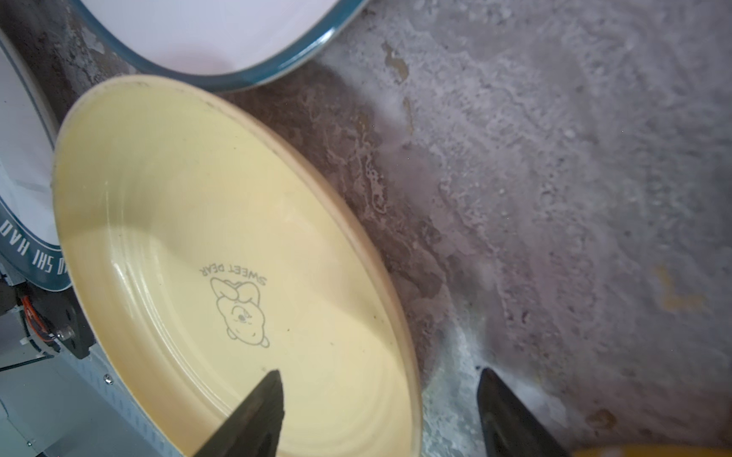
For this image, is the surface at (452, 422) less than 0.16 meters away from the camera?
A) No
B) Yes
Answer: B
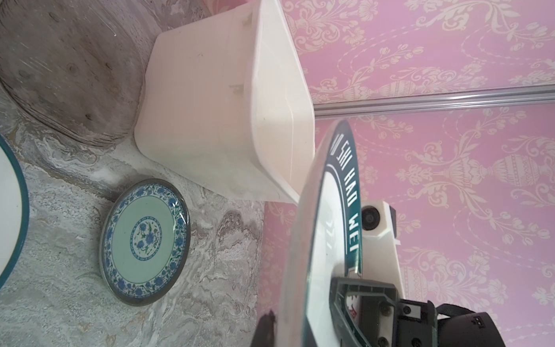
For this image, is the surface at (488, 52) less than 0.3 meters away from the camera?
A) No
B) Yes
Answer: A
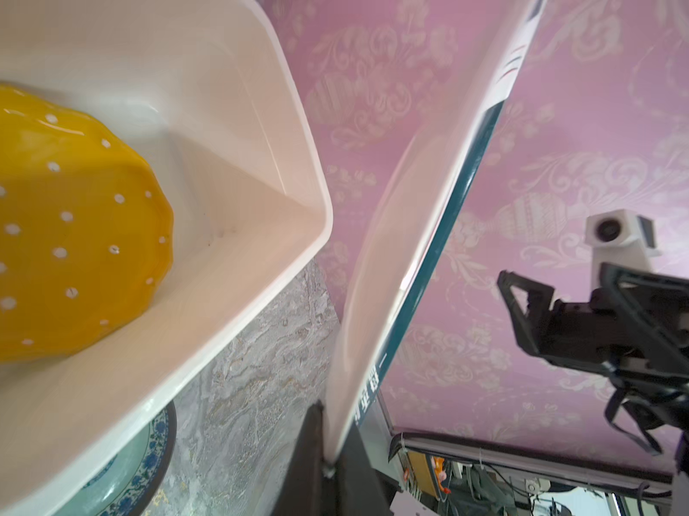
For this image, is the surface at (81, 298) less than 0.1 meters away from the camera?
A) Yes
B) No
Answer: B
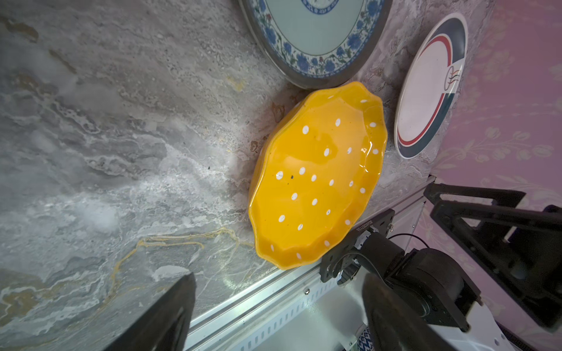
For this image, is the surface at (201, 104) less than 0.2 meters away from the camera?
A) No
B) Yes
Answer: B
